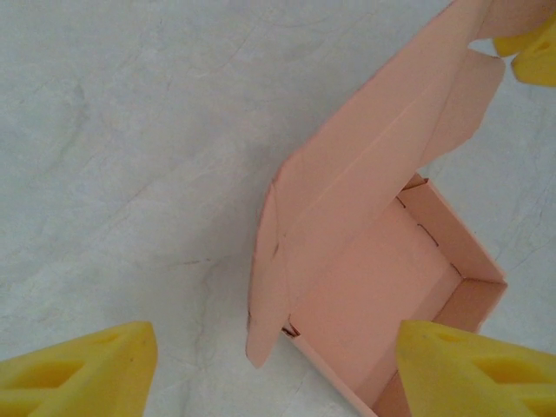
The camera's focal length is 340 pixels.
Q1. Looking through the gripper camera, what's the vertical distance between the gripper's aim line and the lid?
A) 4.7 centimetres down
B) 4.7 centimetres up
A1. B

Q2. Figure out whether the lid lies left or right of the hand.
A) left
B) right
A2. B

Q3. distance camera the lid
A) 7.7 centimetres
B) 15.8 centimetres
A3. B

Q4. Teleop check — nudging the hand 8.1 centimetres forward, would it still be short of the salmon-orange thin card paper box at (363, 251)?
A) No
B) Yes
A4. B

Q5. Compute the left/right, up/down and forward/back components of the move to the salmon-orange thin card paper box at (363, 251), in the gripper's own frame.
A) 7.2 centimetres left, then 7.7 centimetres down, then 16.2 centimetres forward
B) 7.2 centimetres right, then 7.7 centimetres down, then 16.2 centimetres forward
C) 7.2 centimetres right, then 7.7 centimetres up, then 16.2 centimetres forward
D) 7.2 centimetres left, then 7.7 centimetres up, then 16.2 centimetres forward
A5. B

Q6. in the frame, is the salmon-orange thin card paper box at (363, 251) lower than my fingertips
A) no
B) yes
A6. A

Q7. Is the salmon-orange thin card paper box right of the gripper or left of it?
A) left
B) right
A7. B

